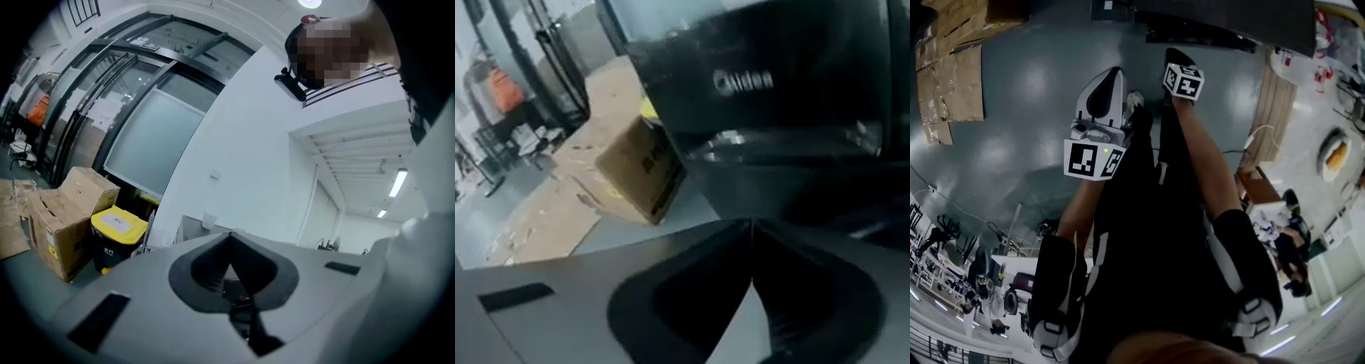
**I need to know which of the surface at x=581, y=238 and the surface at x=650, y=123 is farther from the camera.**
the surface at x=581, y=238

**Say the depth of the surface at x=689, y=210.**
~1.15 m

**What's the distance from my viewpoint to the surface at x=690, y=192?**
~1.22 m

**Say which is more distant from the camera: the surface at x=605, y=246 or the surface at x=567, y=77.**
the surface at x=567, y=77

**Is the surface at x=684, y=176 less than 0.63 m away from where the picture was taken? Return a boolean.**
false

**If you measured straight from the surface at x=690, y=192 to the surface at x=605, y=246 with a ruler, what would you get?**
~0.53 m

